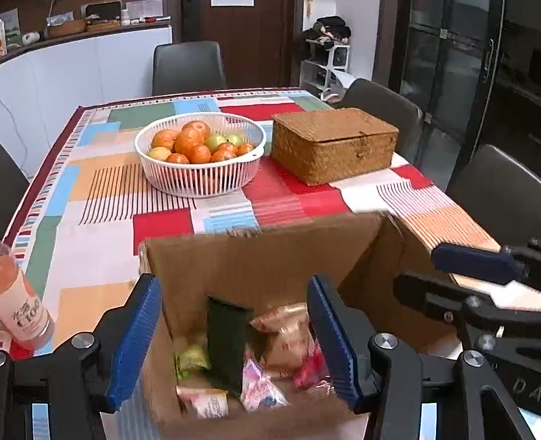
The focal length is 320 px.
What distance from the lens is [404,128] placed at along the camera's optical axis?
30.70 inches

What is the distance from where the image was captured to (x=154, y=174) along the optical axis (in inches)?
20.67

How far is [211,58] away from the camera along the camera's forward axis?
1523 mm

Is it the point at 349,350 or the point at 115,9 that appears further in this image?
the point at 115,9

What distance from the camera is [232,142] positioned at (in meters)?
0.64

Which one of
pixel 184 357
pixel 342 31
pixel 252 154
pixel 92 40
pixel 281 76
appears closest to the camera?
pixel 184 357

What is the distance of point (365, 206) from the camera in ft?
1.84

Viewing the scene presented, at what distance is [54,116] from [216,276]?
195.2 centimetres

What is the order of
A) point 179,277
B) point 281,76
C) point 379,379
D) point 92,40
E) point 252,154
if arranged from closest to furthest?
point 379,379 < point 179,277 < point 252,154 < point 92,40 < point 281,76

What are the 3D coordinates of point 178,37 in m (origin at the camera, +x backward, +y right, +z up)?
(-1.921, -0.630, 1.299)

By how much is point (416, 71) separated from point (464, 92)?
404 mm

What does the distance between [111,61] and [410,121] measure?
1.65 meters

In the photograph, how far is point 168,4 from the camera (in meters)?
1.64

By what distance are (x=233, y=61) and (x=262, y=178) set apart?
200.5cm

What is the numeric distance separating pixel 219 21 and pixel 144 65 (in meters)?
0.77

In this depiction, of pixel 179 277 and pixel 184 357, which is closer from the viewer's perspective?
pixel 179 277

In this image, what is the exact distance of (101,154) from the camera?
0.67 metres

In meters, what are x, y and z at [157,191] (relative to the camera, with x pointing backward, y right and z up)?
(-0.555, -0.208, 0.052)

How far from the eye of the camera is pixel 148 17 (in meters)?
1.61

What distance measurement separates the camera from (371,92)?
91.8 cm

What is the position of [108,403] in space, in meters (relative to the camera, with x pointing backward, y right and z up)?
(-0.061, -0.038, -0.046)

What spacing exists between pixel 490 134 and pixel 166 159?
151.2 centimetres
